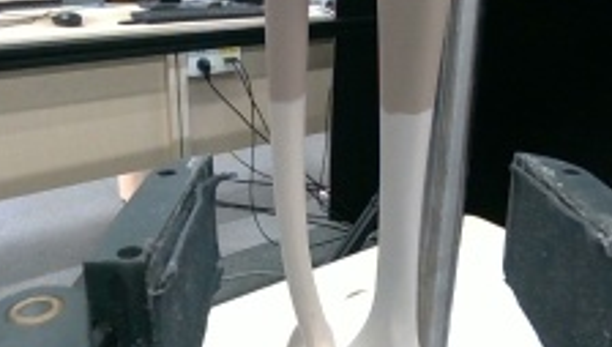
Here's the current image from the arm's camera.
Given 2 inches, is pixel (x=47, y=331) nearer the camera than that? Return a boolean.
False
Given 100 inches, is pixel (x=534, y=31) nearer the camera than that? Return a boolean.
True
Given 10 inches, is pixel (x=416, y=129) nearer the camera than that? Return a boolean.
True
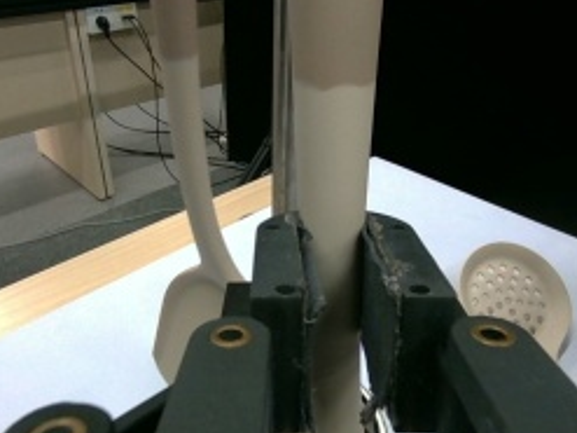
Given 9 inches, is pixel (x=489, y=289) nearer the camera than that? Return a boolean.
False
Given 40 inches, is pixel (x=19, y=286) nearer the camera than that? Return a boolean.
True
Given 10 inches, is pixel (x=129, y=352) nearer the camera than that? Return a boolean.
False
